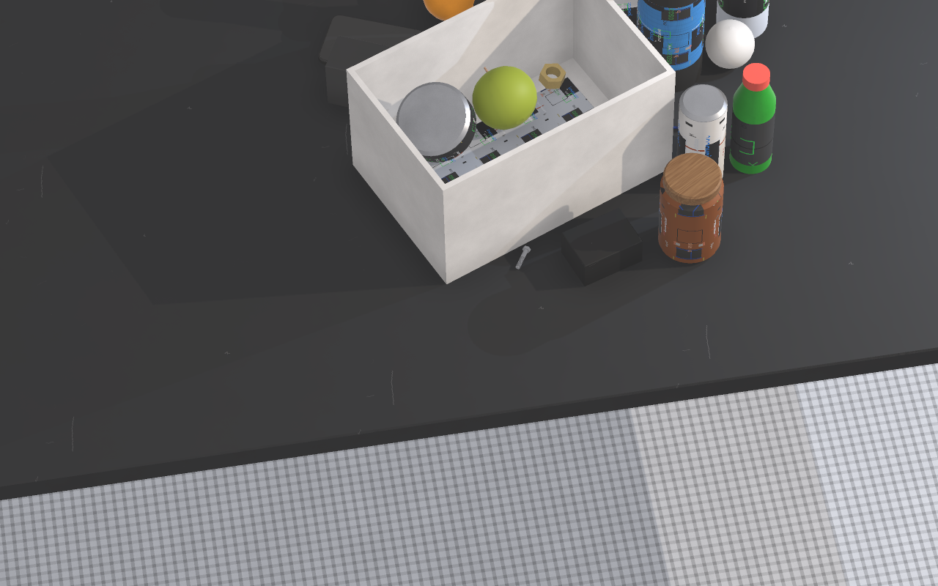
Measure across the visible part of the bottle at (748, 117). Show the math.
Actual size ≈ 4.6 cm
Endpoints: (732, 117), (774, 119)
Size in pixels = sqrt((774 - 732)^2 + (119 - 117)^2) = 42 px
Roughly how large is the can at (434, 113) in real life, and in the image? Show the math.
Actual size ≈ 8.9 cm
Endpoints: (414, 88), (463, 150)
Size in pixels = sqrt((463 - 414)^2 + (150 - 88)^2) = 79 px
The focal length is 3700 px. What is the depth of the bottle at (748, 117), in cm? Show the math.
Depth = focal length * actual size / size in pixels = 3700 * 4.6 / 42 = 405.2 cm
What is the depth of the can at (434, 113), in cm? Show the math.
Depth = focal length * actual size / size in pixels = 3700 * 8.9 / 79 = 416.8 cm
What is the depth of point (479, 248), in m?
4.079
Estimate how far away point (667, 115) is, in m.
4.100
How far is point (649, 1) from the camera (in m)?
4.132
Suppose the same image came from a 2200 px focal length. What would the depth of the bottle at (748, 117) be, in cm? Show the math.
Depth = focal length * actual size / size in pixels = 2200 * 4.6 / 42 = 241.0 cm
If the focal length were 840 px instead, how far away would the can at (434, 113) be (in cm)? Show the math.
Depth = focal length * actual size / size in pixels = 840 * 8.9 / 79 = 94.6 cm
